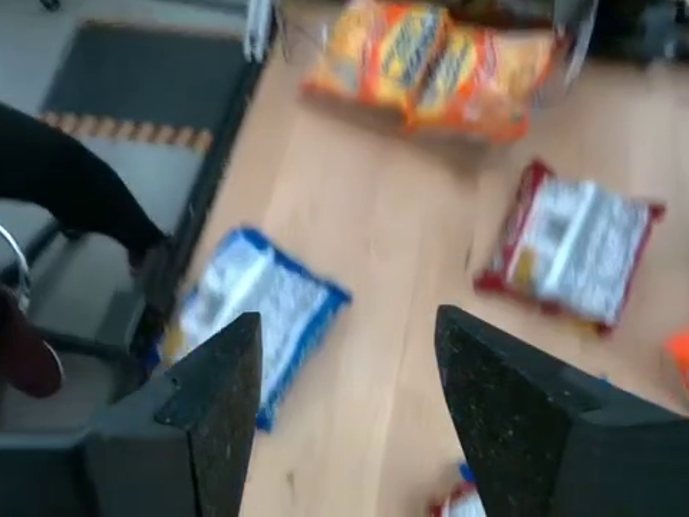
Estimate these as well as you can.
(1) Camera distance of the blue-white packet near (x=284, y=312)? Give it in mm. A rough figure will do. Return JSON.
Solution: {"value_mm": 344}
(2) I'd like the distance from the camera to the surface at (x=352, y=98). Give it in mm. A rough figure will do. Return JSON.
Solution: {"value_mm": 469}
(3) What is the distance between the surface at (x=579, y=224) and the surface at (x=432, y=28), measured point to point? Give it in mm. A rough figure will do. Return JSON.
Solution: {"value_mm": 230}
